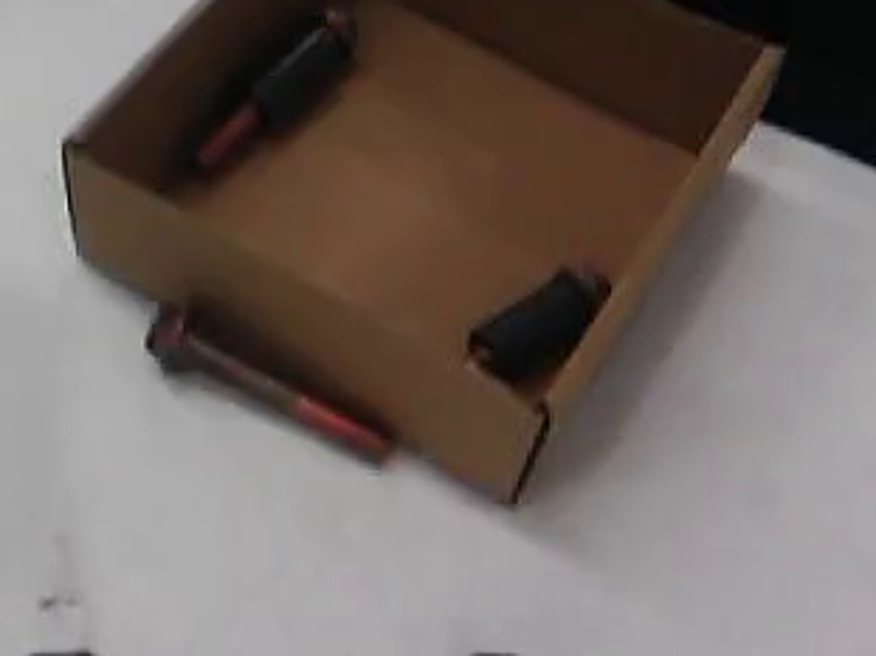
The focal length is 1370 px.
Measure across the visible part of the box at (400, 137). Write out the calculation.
True size ≈ 15.1 cm
Edge pixels: (188, 15), (649, 281)
Size in pixels = √((649 - 188)² + (281 - 15)²) = 532 px
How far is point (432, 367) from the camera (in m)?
0.35
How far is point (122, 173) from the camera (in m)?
0.40
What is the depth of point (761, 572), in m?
0.37
